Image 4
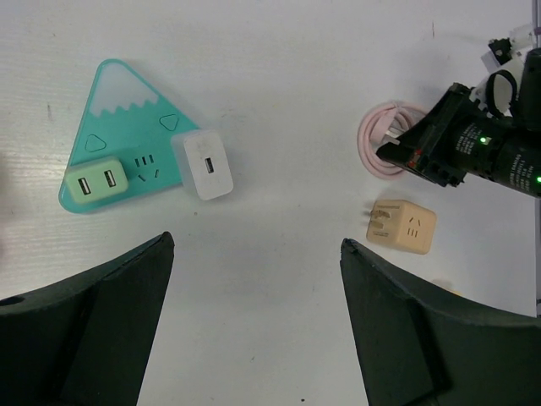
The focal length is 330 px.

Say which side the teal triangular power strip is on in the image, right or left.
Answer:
Left.
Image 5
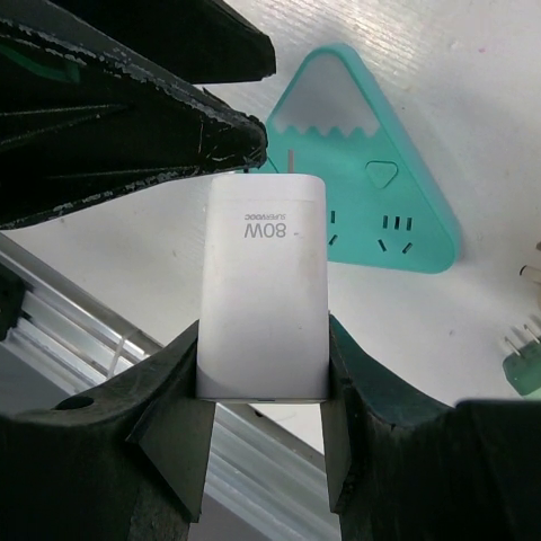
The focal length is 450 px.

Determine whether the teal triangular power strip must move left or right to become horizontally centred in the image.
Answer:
Left.
